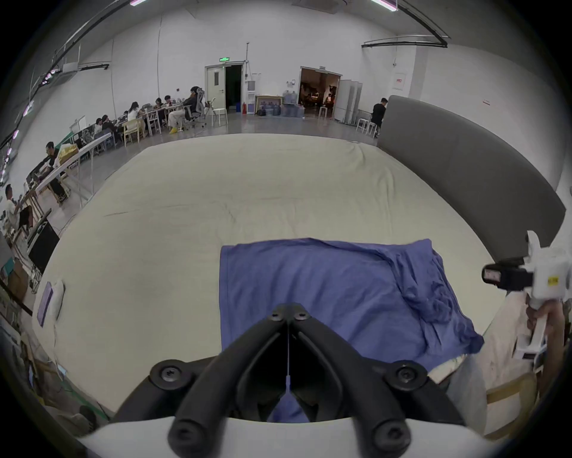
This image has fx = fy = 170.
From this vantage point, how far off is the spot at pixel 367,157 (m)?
About 0.945 meters.

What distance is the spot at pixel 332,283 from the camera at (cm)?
Depth: 32.1 centimeters.

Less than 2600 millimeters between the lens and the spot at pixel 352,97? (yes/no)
No.

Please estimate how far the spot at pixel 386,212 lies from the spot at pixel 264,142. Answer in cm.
It comes to 80.5 centimeters.

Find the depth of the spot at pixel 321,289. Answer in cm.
Somewhere near 31.0 centimeters.

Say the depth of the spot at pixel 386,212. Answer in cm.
Maybe 52.2 centimeters.

